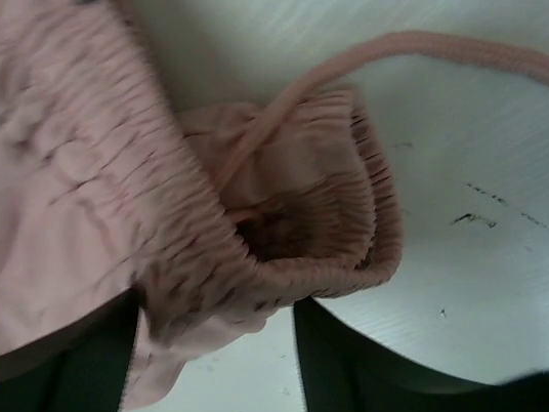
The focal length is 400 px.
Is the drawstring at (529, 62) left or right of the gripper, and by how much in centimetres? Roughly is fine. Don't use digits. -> right eight centimetres
